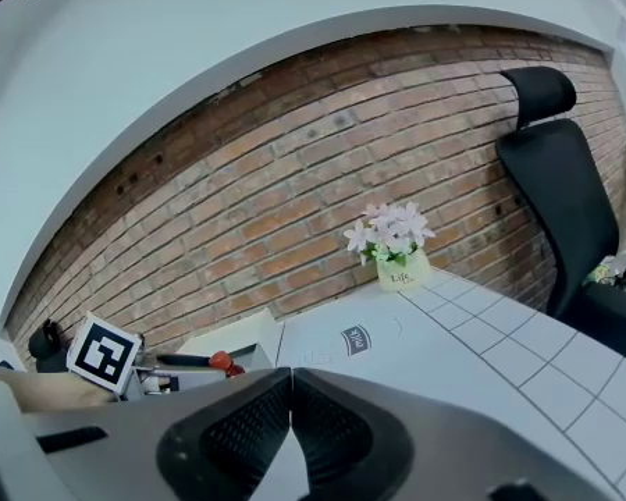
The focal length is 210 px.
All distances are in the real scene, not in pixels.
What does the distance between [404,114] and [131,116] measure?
75.7 cm

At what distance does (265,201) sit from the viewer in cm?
57.1

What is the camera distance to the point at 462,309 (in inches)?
12.28

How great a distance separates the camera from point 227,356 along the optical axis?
272mm

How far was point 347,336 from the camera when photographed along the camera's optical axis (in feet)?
1.290

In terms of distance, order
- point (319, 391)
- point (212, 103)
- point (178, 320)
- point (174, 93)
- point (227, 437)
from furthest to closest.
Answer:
point (178, 320), point (212, 103), point (174, 93), point (319, 391), point (227, 437)

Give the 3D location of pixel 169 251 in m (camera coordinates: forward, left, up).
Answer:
(0.584, 0.458, 0.005)

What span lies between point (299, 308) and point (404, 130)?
1.979ft

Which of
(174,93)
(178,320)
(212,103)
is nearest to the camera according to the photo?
(174,93)

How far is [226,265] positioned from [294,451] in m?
0.511

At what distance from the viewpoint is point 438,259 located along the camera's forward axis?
596 mm

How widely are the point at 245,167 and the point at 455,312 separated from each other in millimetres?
598

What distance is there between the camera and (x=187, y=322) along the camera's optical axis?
0.611m

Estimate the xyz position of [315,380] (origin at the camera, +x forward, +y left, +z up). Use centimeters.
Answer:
(8.7, -0.2, -6.0)

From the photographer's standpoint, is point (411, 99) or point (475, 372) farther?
point (411, 99)

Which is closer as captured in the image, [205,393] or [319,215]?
[205,393]

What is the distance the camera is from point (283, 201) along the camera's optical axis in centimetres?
57.2

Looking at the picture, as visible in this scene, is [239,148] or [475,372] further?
[239,148]

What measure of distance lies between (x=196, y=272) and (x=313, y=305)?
377mm

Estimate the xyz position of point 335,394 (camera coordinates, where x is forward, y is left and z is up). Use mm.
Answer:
(74, -10, -58)

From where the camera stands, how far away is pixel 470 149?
22.00 inches

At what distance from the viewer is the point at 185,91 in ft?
1.387

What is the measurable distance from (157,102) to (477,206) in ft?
3.116
